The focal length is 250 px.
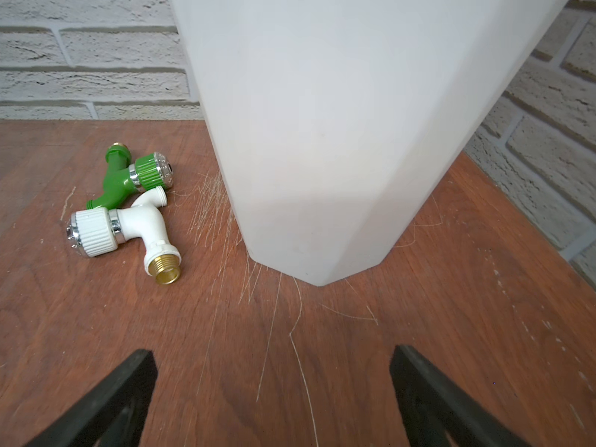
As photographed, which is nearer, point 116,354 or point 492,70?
point 492,70

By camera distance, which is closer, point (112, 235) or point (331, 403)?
point (331, 403)

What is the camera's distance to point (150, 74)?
0.357 m

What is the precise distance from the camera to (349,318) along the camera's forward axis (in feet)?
0.647

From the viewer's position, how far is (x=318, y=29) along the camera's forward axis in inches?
3.31

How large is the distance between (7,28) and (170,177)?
32.8 centimetres

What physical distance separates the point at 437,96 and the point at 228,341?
0.180 m

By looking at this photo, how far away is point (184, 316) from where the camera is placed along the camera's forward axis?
0.615 ft

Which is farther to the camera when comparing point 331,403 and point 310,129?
point 331,403

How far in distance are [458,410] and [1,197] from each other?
434 millimetres

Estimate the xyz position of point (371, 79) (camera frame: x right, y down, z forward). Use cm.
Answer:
(2.6, -4.8, 9.2)

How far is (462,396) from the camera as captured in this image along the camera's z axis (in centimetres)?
7.7

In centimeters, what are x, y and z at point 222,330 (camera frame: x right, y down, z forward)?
(-5.8, 7.4, 18.3)

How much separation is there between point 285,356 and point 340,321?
1.90 inches

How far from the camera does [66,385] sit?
0.499 ft

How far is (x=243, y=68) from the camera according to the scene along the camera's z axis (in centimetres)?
9.9

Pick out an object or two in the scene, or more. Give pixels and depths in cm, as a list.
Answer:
- bin (317, 135): 11.2 cm

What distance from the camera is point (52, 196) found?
26.2cm
